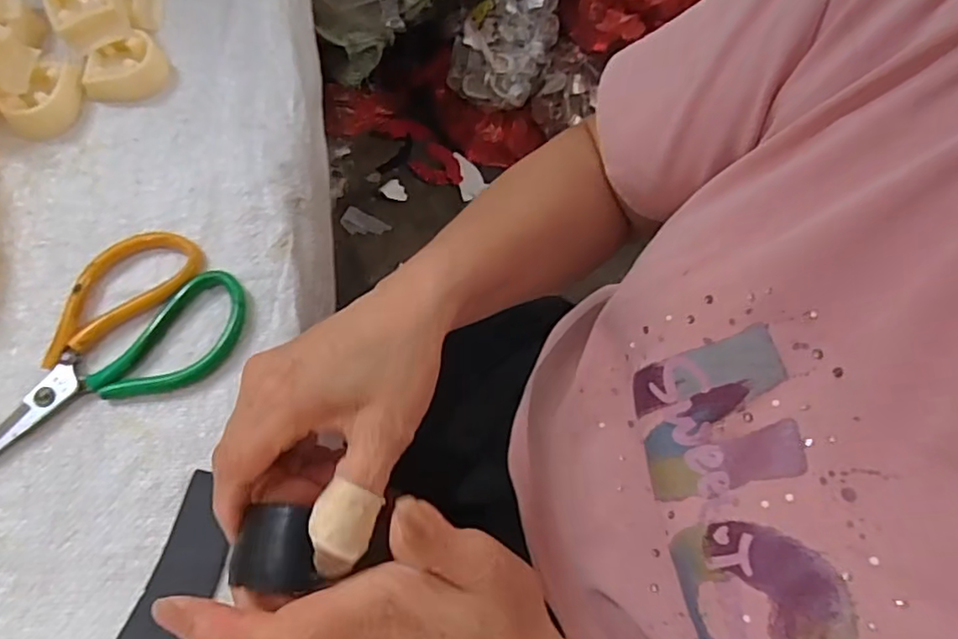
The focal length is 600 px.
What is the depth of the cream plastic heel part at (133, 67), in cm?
42.6
